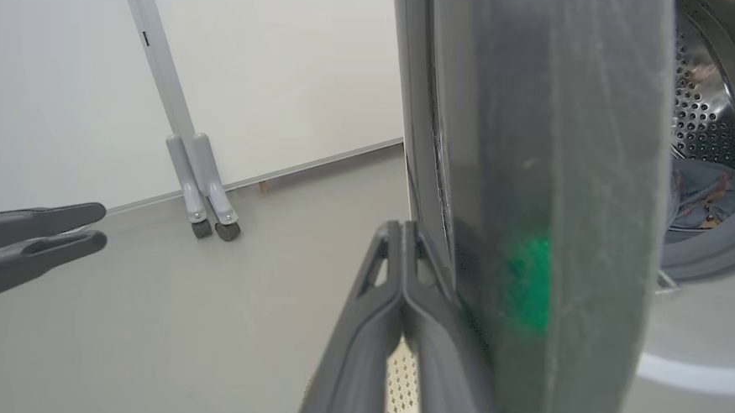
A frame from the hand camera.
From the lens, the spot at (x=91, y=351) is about 83 centimeters away.
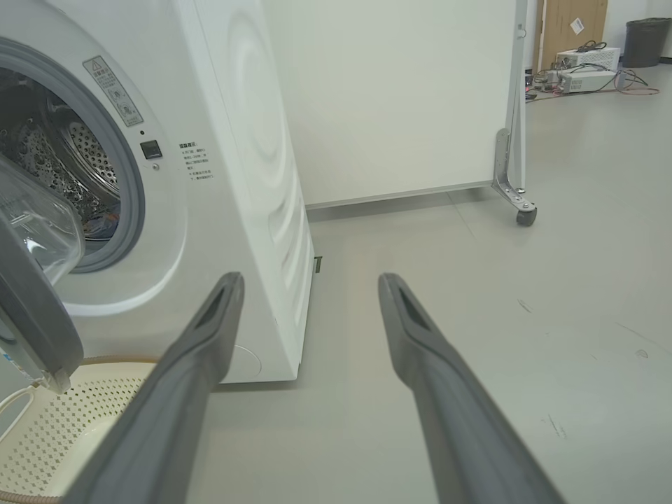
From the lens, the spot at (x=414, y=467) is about 50 centimeters away.
